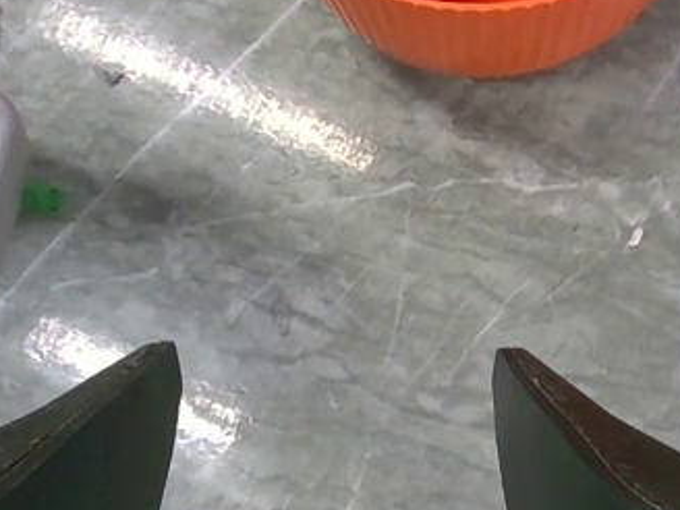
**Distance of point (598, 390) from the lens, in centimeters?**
29.0 cm.

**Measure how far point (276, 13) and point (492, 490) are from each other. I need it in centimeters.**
20.0 cm.

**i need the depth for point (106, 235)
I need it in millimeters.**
329 mm.

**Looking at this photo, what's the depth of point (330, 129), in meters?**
0.315 m.

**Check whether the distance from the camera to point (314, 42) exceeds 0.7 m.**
No.

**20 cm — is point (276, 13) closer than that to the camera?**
No.

